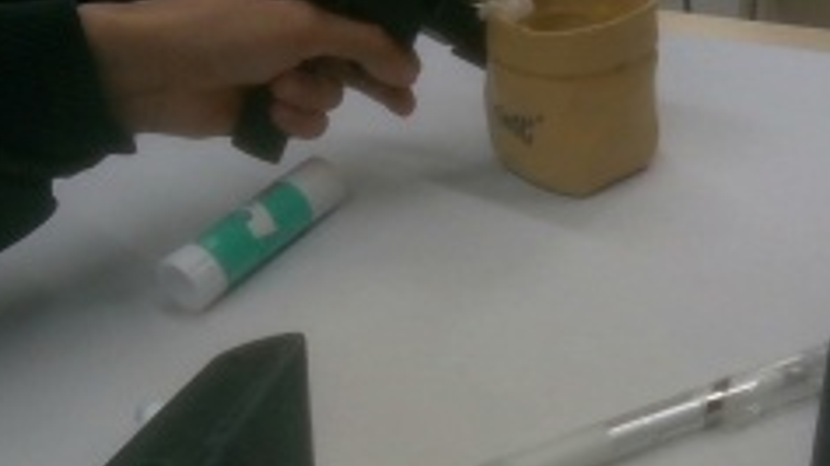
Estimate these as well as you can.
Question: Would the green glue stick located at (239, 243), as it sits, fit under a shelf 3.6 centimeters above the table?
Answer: Yep.

